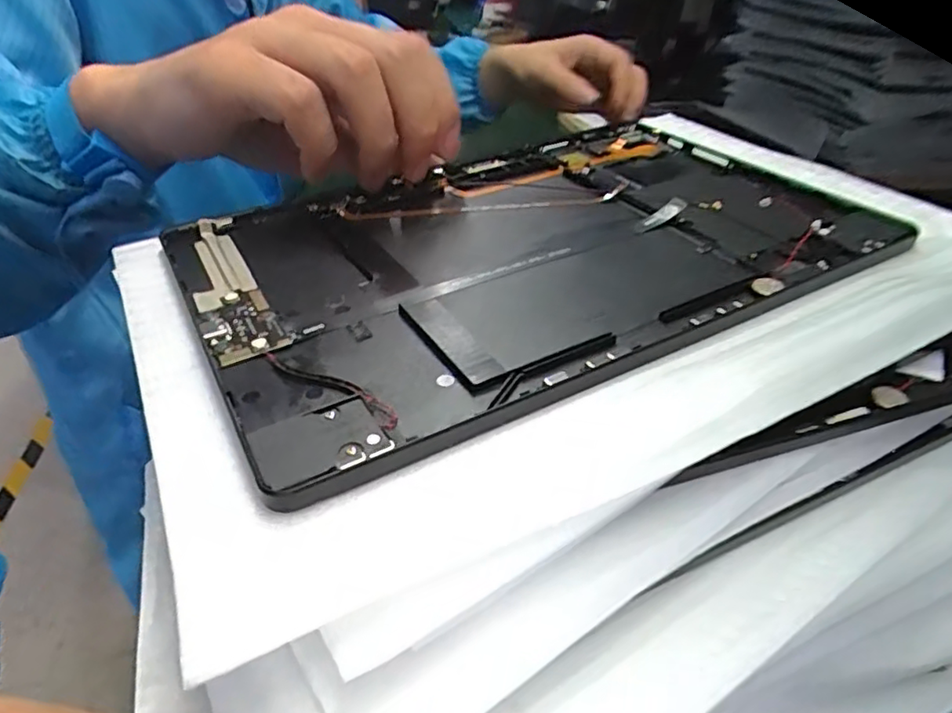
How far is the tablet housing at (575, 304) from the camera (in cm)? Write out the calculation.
Endpoints: (256, 482), (903, 222)
Real size ~ 25.0 cm
Apparent size = sqrt((903 - 256)**2 + (482 - 222)**2) = 697 px
Focal length ~ 620 px
Depth = focal length * real size / apparent size = 620 * 25.0 / 697 = 22.2 cm
